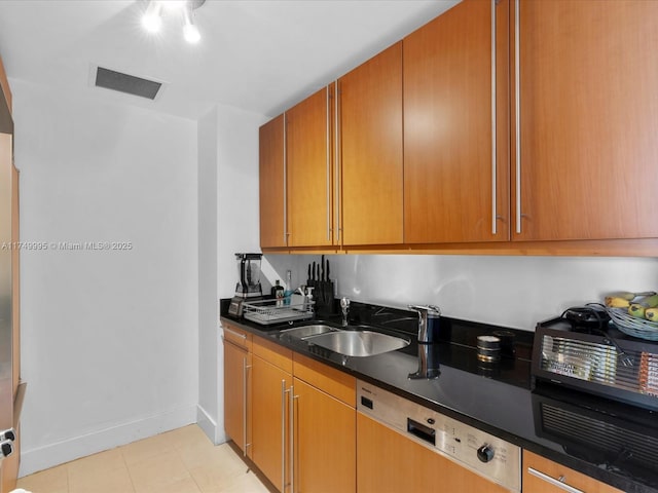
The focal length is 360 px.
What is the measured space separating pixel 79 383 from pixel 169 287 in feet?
2.62

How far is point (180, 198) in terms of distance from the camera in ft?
8.95

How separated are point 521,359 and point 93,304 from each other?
2.52 m

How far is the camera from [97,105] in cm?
241

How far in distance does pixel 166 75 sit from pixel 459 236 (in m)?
1.89

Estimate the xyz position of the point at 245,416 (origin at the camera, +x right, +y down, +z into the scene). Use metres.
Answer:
(-0.51, 1.03, 2.20)

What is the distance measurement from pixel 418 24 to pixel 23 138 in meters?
2.32

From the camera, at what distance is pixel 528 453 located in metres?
0.89

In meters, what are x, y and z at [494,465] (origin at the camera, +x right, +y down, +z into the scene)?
(0.44, 0.58, 0.96)

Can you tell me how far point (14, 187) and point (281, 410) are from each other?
6.22 feet

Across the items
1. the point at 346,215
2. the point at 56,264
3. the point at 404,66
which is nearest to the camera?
the point at 404,66

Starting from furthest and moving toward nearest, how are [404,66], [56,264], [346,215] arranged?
1. [56,264]
2. [346,215]
3. [404,66]

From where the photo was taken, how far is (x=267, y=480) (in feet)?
6.91

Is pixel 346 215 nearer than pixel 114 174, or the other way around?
pixel 346 215

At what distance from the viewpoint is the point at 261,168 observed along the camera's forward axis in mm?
2639

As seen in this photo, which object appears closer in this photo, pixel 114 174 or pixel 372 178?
pixel 372 178

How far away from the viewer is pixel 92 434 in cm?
237

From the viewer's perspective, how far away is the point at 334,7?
1.53m

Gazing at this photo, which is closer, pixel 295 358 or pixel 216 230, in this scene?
pixel 295 358

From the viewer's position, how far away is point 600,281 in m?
1.33

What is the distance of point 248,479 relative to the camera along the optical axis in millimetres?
2121

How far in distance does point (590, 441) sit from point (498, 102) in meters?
1.01

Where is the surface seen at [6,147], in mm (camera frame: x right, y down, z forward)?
(-1436, -442, 1620)
